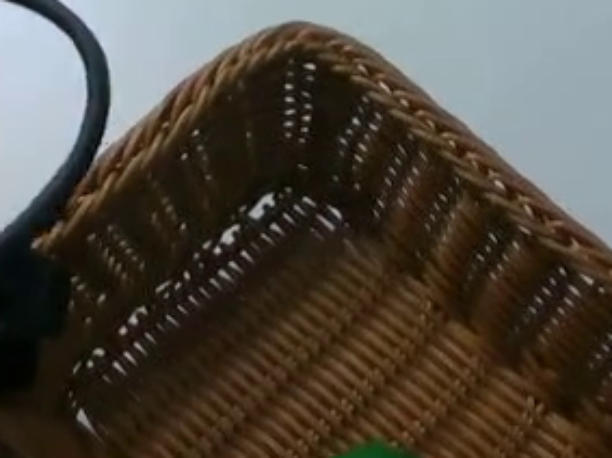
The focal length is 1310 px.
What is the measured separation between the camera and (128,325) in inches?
19.76

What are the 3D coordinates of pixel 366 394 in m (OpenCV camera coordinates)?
(0.022, 0.062, 0.492)

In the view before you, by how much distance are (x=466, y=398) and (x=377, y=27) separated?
17.5cm

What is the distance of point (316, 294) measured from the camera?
0.51 meters

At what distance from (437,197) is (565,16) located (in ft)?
0.46

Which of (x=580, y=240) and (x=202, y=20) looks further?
(x=202, y=20)

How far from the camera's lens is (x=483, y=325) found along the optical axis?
0.50 m

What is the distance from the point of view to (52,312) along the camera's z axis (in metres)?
0.36

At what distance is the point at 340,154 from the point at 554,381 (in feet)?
0.38

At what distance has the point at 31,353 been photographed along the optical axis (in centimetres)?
40.8

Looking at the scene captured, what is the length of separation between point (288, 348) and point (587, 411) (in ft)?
0.36

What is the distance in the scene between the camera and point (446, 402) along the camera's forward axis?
1.612 feet

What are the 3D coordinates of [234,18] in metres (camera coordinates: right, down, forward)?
(-0.031, -0.093, 0.578)

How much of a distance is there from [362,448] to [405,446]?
0.04 meters

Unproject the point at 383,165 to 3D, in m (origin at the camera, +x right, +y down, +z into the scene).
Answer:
(0.029, -0.024, 0.496)

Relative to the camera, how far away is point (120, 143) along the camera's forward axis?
0.46 meters

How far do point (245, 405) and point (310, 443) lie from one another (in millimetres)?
28

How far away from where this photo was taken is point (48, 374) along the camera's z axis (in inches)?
18.65

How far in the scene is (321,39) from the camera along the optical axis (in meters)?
0.48
